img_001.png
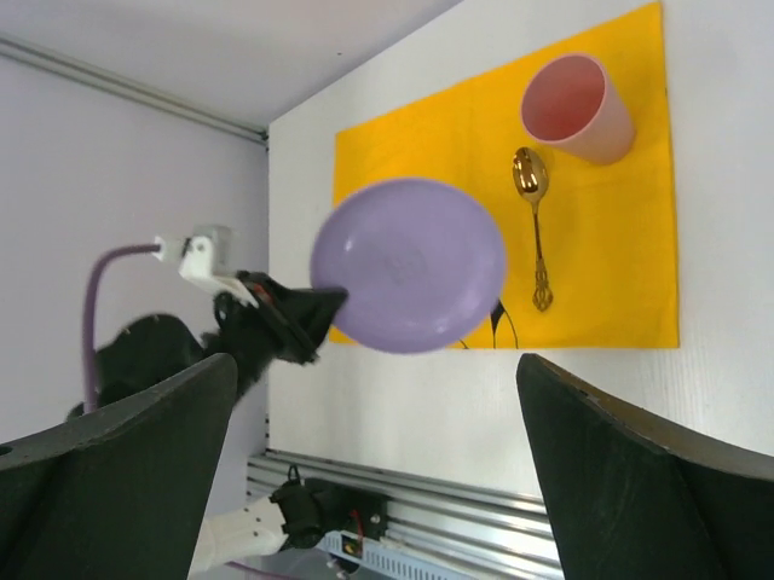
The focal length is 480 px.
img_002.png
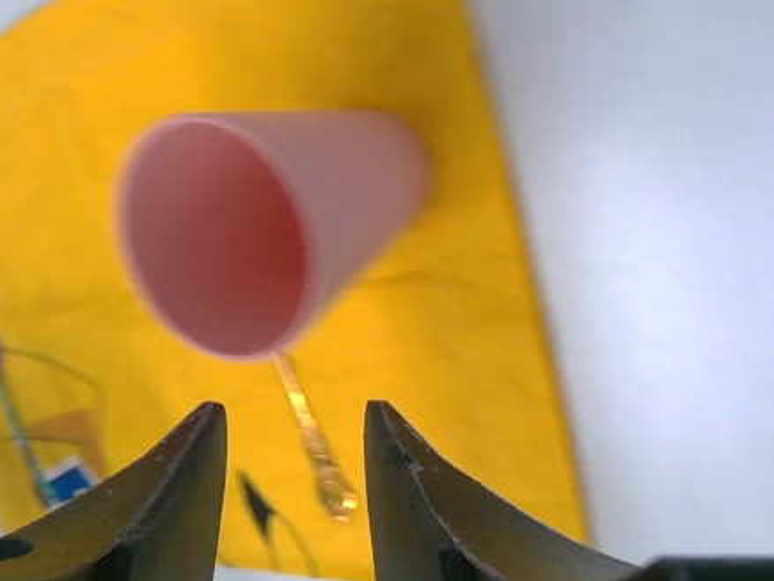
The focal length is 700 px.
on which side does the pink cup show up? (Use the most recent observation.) left
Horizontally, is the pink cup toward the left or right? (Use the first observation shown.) right
